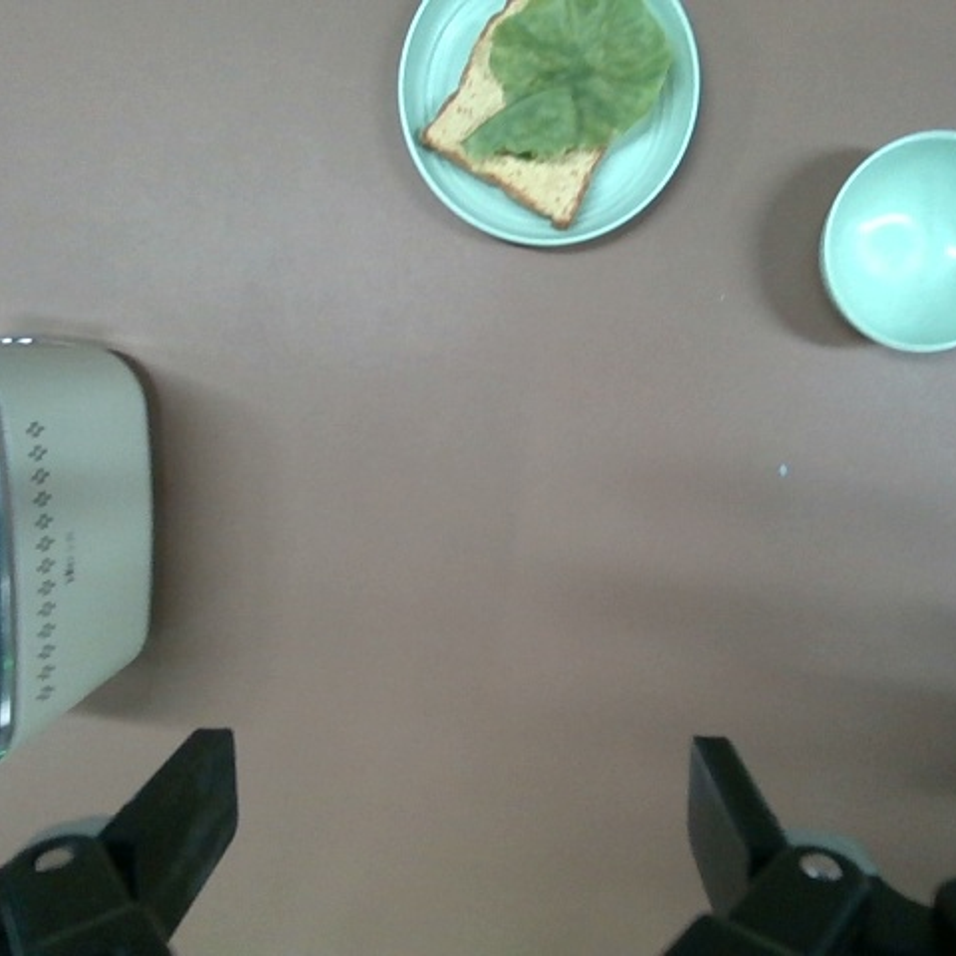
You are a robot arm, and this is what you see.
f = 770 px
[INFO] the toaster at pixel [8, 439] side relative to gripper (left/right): left
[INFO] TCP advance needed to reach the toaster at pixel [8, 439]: 25.7 centimetres
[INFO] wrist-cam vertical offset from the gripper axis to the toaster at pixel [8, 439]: up 6.6 centimetres
